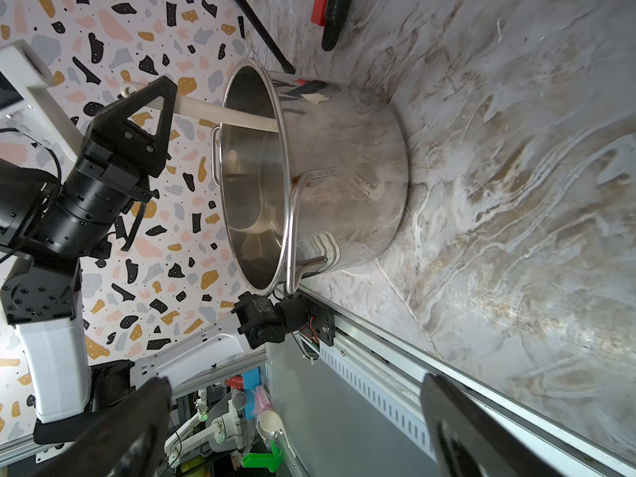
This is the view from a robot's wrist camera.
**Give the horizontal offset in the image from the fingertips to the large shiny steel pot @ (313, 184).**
About 0.011 meters to the right.

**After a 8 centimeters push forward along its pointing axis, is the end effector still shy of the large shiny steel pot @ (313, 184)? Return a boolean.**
true

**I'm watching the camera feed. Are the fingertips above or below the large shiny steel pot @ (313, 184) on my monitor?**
In the image, the fingertips are below the large shiny steel pot @ (313, 184).

